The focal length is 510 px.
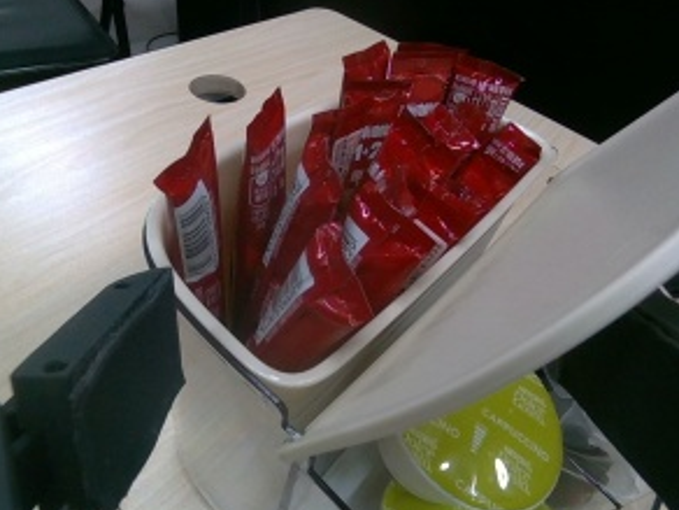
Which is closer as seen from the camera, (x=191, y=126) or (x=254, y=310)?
(x=254, y=310)

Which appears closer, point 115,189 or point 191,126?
point 115,189

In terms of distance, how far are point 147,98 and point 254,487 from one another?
1.171 feet

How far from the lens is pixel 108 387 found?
6.8 centimetres

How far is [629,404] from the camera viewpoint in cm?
7.7

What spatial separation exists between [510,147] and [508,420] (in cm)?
11.0

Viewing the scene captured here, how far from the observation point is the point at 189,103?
420mm

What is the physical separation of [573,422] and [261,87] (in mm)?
389

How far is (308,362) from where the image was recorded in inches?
5.06

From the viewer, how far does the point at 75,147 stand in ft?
1.158

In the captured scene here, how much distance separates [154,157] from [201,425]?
0.257 meters

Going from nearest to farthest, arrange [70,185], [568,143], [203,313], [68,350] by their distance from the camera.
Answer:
[68,350] < [203,313] < [70,185] < [568,143]

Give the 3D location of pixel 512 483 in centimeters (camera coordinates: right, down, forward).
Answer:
(4.4, 5.9, 13.0)

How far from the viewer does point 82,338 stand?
0.069m

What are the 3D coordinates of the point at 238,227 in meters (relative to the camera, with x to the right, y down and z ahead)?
(-0.032, -0.009, 0.158)

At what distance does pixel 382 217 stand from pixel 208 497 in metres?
0.147

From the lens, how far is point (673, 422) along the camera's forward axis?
0.226ft

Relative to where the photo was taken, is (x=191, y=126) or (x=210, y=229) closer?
(x=210, y=229)

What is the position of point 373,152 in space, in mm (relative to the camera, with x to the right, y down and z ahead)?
(12, -36, 181)

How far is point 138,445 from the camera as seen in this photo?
78 millimetres

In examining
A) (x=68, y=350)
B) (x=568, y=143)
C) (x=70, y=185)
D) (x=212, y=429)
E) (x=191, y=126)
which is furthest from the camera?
(x=568, y=143)

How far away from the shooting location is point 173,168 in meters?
0.117

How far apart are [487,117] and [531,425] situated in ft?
0.394
